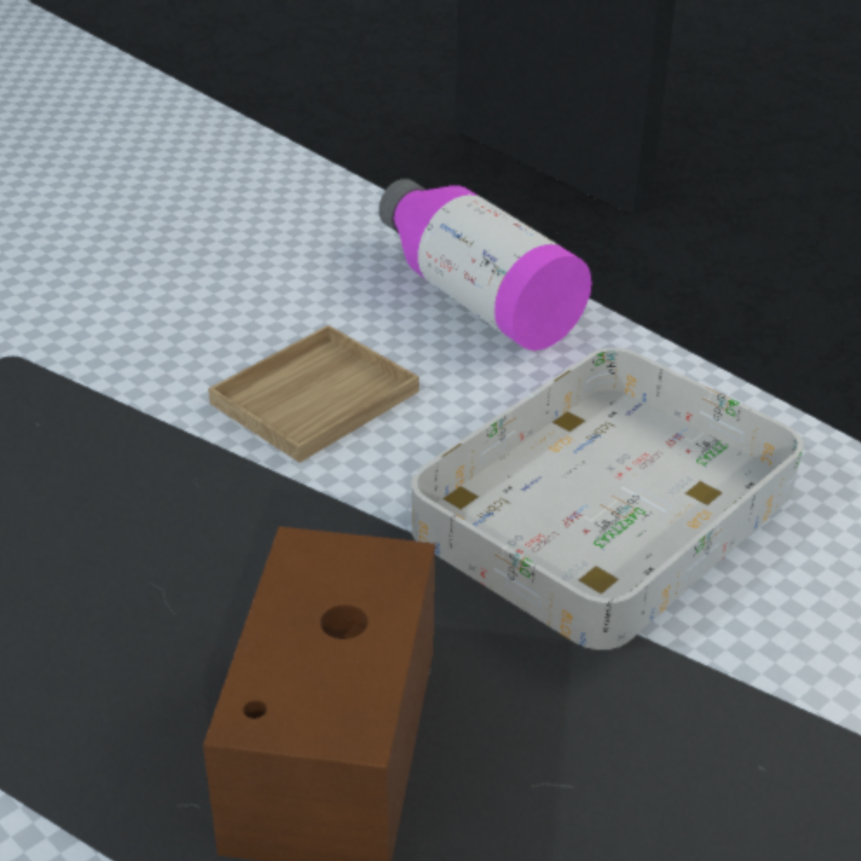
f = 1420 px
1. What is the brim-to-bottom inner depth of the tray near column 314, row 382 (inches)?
roughly 0.3 inches
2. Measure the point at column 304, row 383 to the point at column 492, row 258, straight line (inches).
roughly 4.7 inches
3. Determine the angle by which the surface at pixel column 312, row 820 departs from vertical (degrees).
roughly 0°
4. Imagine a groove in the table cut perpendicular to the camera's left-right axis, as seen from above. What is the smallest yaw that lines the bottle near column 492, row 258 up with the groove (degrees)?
roughly 38°
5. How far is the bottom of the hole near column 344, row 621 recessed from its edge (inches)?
roughly 0.4 inches
